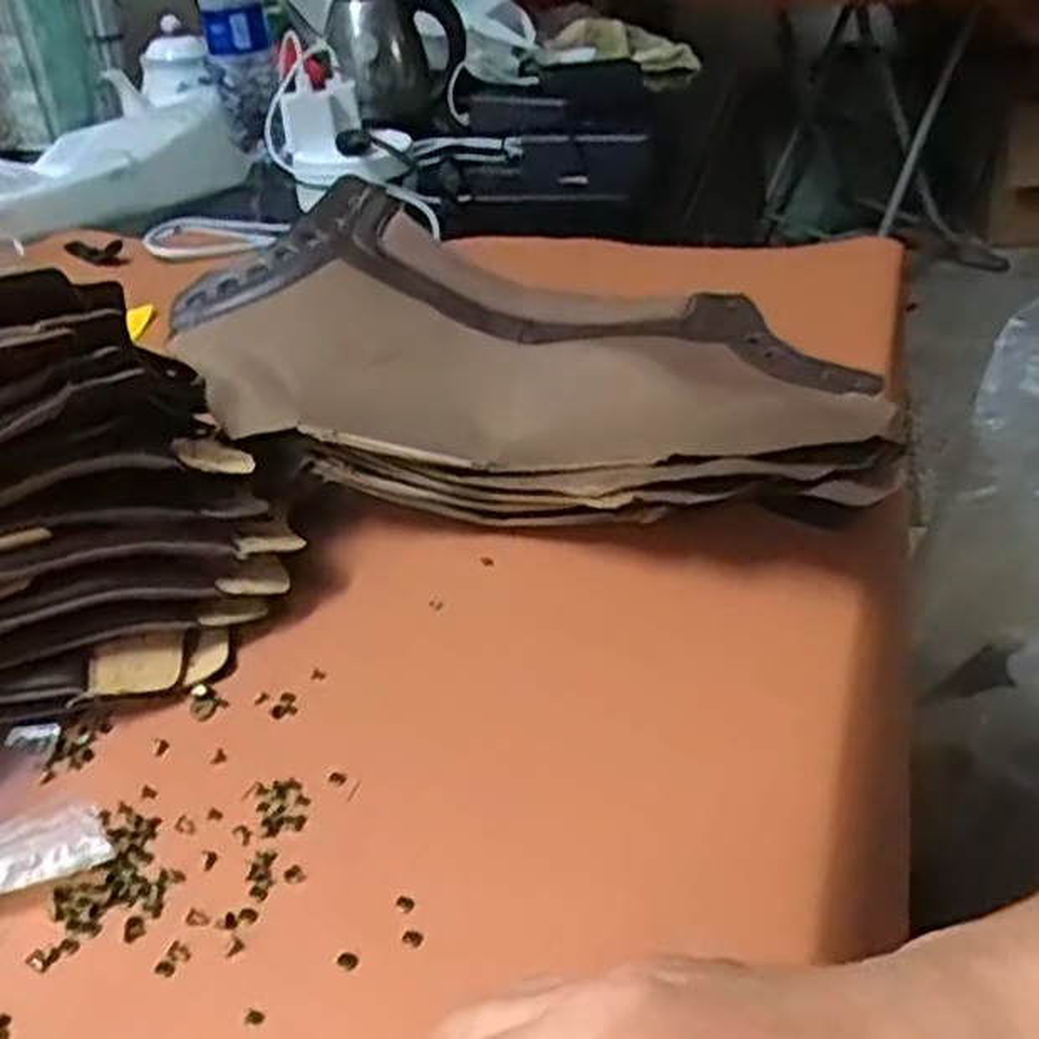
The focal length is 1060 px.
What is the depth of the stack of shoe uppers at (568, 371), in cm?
47.3
